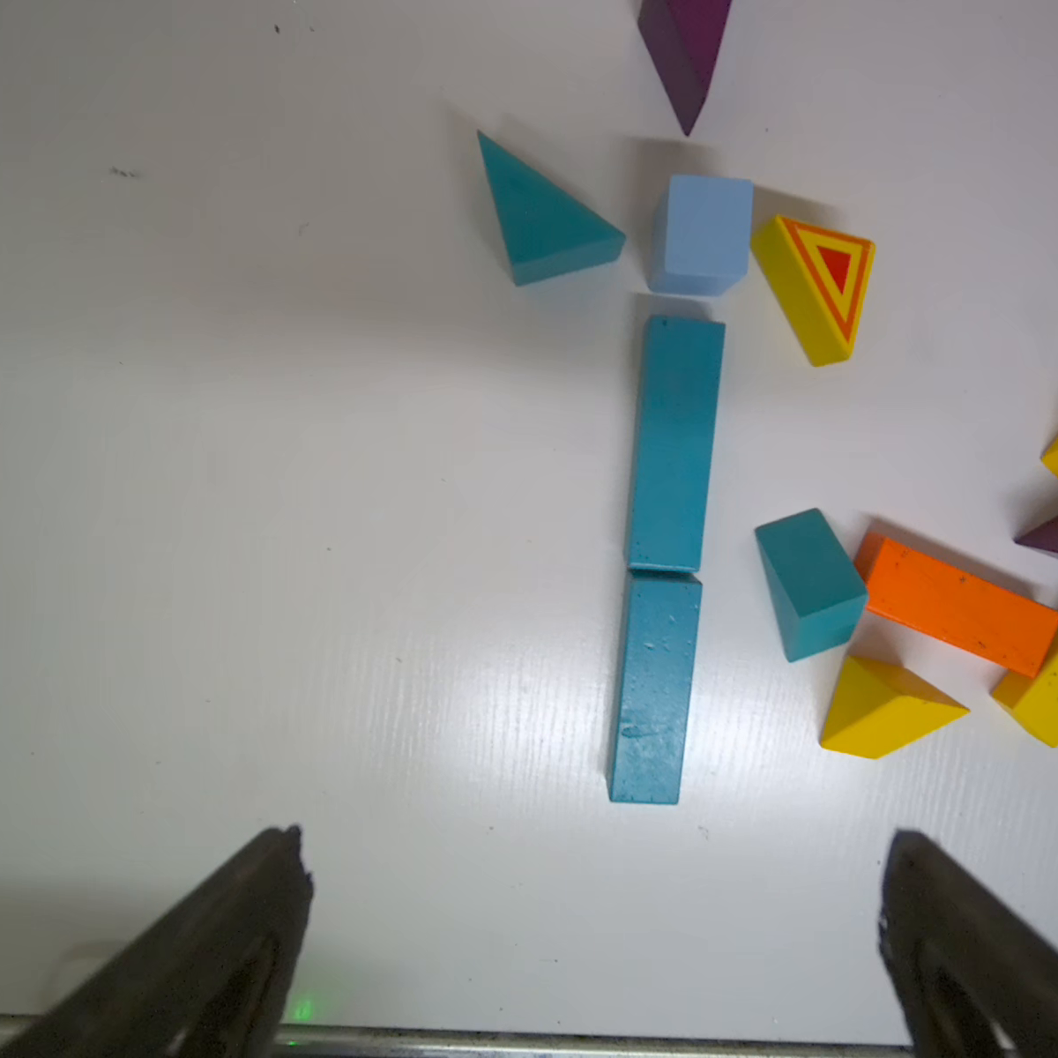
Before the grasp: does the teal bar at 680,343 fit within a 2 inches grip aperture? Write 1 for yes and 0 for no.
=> 1
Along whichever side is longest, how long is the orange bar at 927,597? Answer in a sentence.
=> I'd guess 3.6 inches.
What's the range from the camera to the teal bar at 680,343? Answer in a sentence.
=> It's 8.7 inches away.
